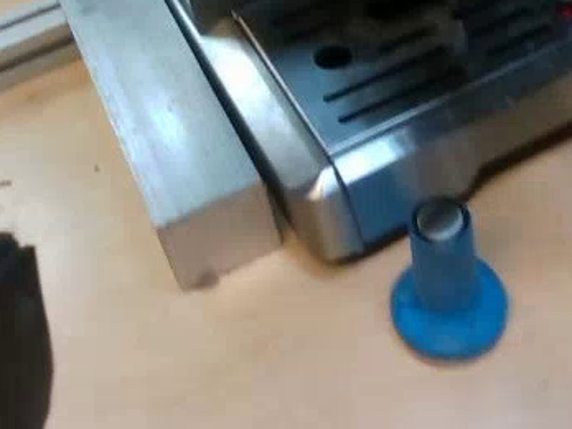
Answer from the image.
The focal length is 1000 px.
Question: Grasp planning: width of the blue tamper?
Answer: roughly 44 millimeters

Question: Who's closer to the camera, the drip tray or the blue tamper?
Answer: the blue tamper

